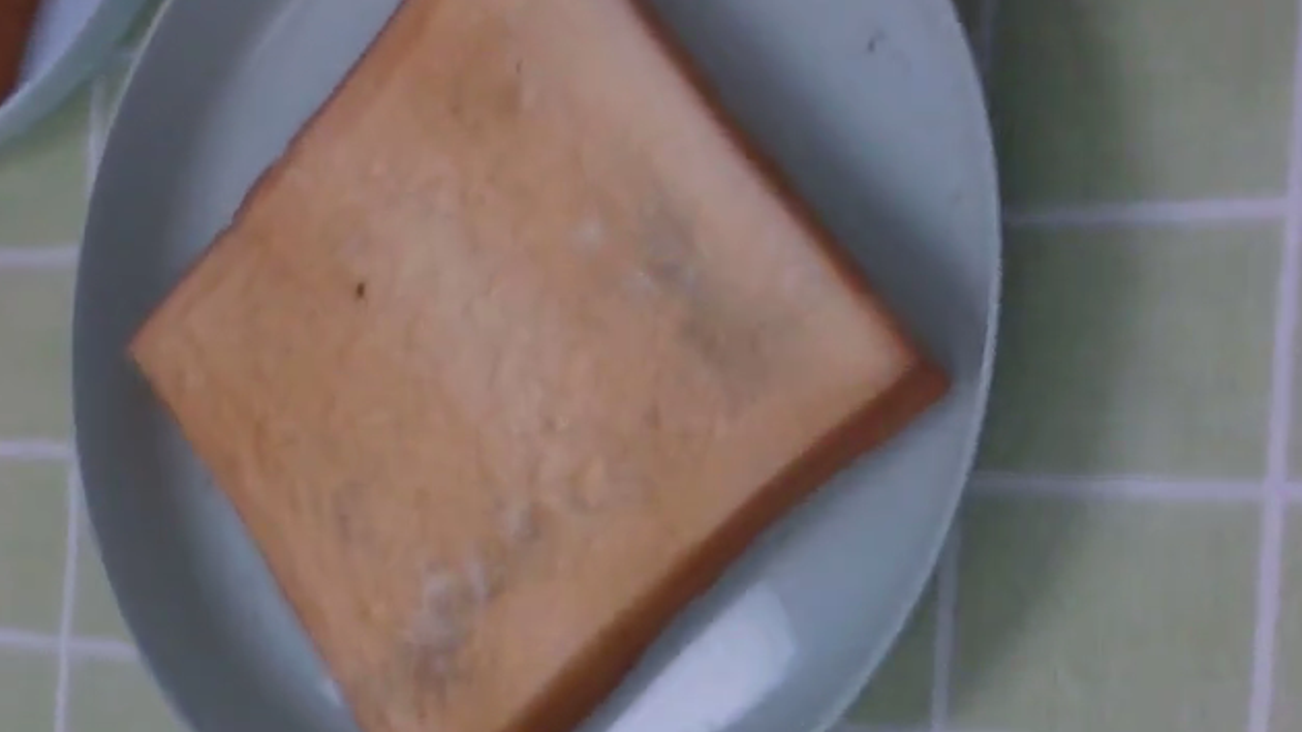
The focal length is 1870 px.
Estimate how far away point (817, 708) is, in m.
0.293
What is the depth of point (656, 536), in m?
0.300
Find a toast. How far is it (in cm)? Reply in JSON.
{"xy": [523, 352], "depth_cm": 31.6}
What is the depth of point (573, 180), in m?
0.312
